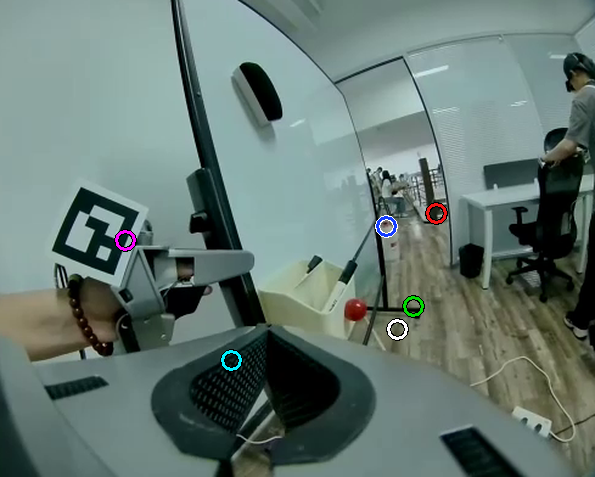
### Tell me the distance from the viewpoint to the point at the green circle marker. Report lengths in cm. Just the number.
152

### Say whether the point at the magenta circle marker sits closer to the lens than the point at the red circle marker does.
yes

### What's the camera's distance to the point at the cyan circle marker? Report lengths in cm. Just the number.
6

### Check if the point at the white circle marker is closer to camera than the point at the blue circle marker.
yes

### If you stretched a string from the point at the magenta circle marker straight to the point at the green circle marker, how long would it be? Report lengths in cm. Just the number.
194

